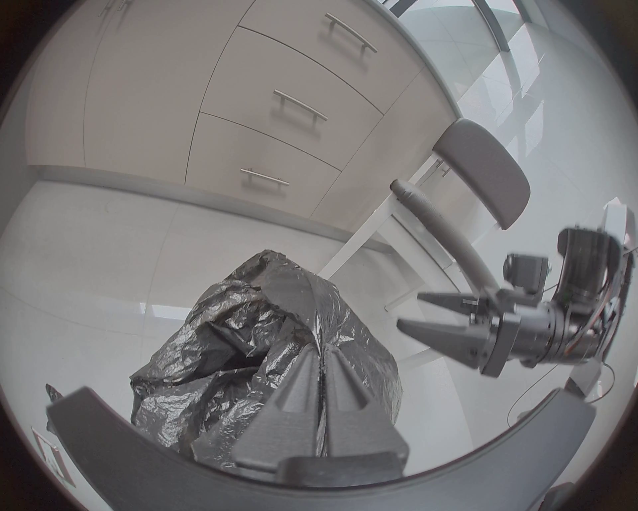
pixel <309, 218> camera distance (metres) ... 0.676
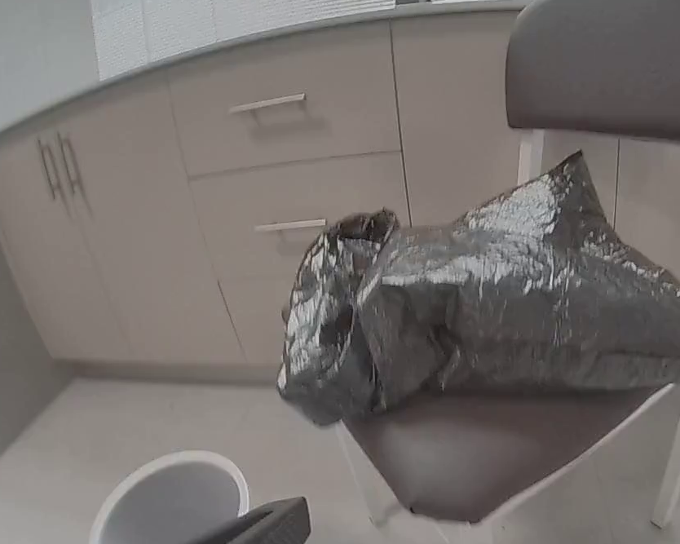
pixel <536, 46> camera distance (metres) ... 0.484
